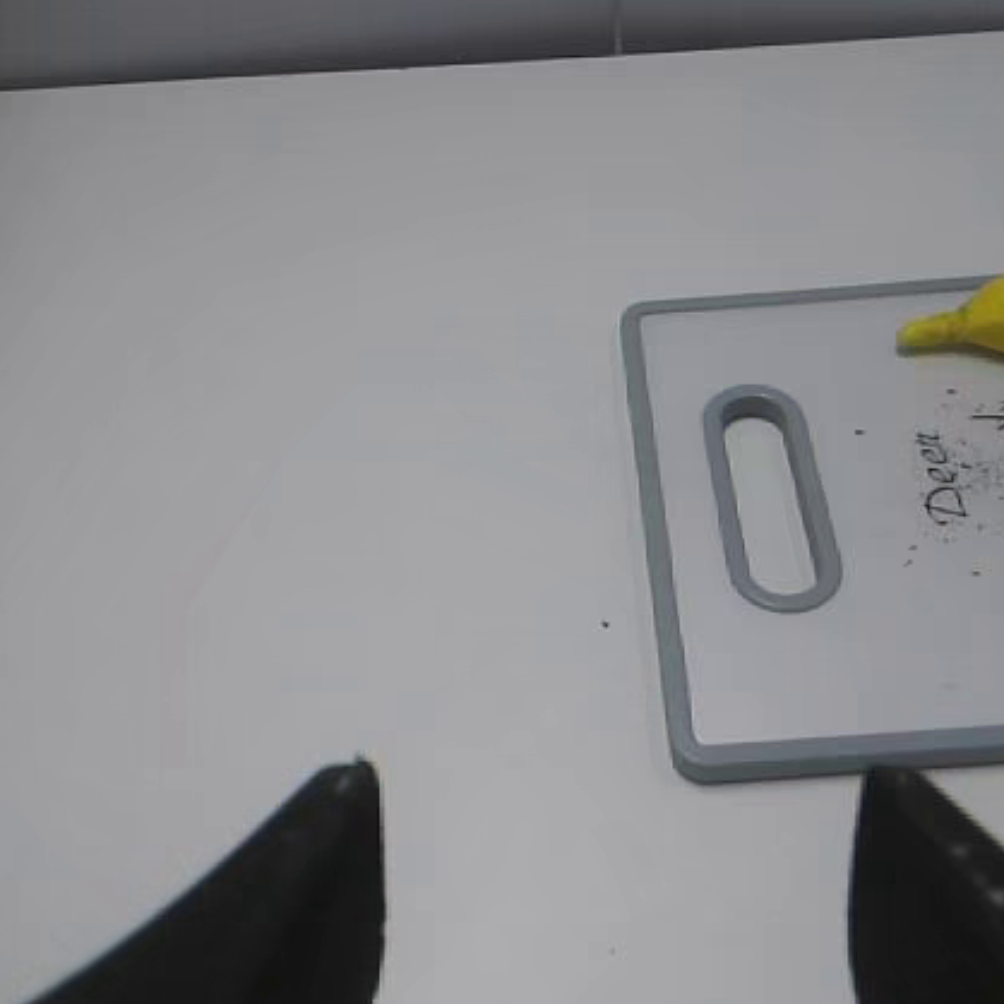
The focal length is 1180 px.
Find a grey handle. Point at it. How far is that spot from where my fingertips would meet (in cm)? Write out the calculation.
Where the fingertips would meet: at (617, 859), depth: about 12.0 cm
Grey handle: at (745, 402), depth: about 46.5 cm
Forward = object depth - fingertip depth = 46.5 - 12.0 = 34.5 cm
Right of the fingertips: about 5.7 cm
Down from the fingertips: about -8.7 cm
Straight-line distance = sqrt(forward^2 + right^2 + down^2) = sqrt(34.5^2 + 5.7^2 + (-8.7)^2) = 36.0 cm
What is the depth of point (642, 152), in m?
0.585
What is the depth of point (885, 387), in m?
0.465
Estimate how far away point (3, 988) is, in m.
0.334
